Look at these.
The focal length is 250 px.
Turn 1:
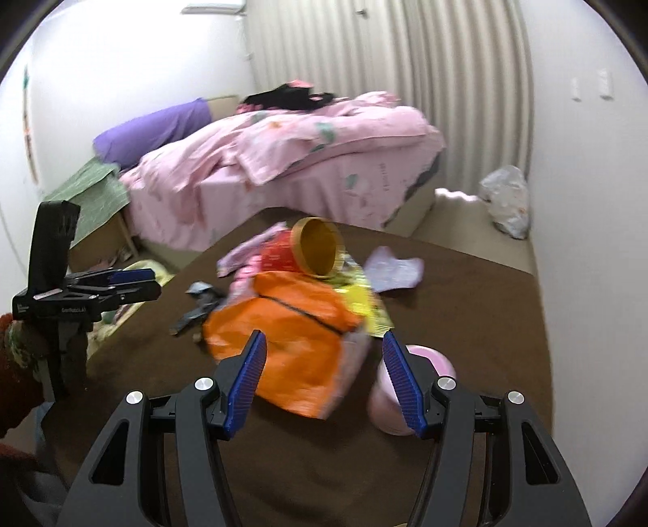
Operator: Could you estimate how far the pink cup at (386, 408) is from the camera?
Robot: roughly 0.153 metres
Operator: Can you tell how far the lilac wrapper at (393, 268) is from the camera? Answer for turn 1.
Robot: roughly 0.328 metres
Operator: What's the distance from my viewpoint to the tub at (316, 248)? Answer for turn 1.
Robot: roughly 0.291 metres
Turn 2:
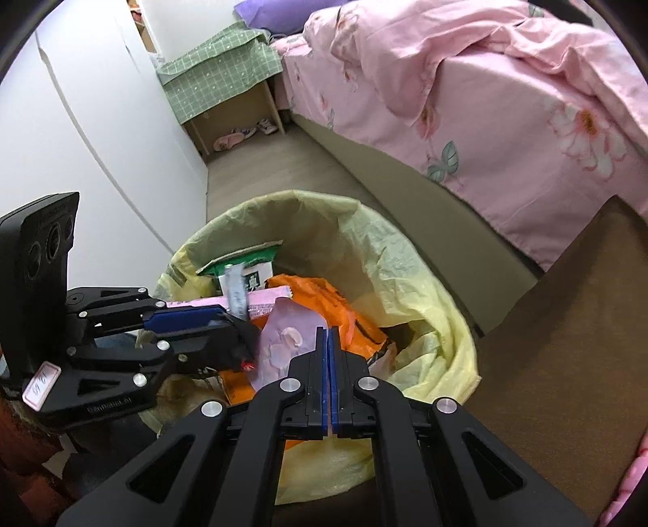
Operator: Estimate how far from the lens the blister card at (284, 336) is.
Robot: roughly 0.153 metres
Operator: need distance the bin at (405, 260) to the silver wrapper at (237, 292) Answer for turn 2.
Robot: roughly 0.117 metres
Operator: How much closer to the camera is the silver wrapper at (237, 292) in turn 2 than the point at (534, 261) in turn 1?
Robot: 0.833 metres
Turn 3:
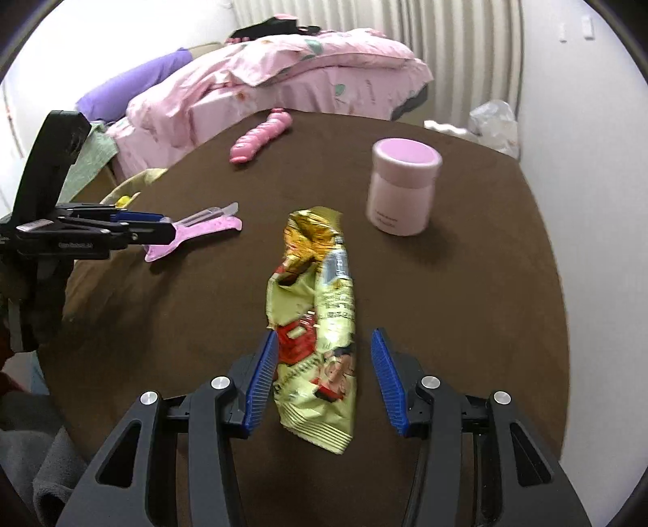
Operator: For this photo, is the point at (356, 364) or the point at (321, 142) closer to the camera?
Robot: the point at (356, 364)
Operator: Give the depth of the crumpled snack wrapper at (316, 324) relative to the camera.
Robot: roughly 0.131 metres
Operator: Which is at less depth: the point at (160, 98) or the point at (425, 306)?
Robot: the point at (425, 306)
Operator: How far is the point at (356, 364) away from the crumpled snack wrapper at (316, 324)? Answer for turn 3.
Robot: roughly 0.035 metres
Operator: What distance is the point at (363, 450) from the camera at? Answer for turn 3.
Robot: roughly 0.106 metres
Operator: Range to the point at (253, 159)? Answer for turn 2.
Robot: roughly 1.356 metres
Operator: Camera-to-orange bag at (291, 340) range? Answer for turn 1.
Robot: roughly 0.197 metres
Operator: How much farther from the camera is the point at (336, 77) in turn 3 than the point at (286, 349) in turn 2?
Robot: 0.329 metres
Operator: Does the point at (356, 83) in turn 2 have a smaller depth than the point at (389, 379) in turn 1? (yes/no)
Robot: no
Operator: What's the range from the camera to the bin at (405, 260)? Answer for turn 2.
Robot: roughly 0.139 metres
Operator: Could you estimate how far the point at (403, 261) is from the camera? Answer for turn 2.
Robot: roughly 0.139 metres
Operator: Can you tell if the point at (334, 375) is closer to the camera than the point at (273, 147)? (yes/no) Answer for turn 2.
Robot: yes
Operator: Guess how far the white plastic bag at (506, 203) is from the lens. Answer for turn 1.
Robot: roughly 1.210 metres
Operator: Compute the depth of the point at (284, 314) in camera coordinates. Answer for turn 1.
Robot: roughly 0.210 metres
